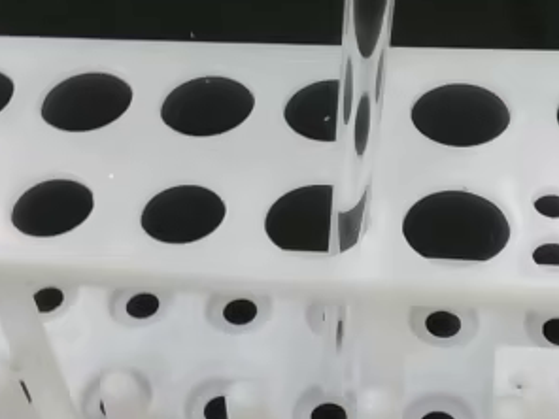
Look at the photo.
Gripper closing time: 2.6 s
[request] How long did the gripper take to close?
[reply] 2.6 s
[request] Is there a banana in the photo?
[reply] No, there isn't.
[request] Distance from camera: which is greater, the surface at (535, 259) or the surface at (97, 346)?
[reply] The surface at (97, 346)
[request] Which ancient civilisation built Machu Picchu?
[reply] The Inca.
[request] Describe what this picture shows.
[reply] A clear, shiny tube-like object stands upright against a white rack full of round holes, with a dark background behind.
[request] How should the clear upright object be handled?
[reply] Gently, with a light grip.
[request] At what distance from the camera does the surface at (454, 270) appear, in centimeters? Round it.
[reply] Around 23 centimeters
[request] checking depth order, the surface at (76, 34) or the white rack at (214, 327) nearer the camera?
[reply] The white rack at (214, 327)
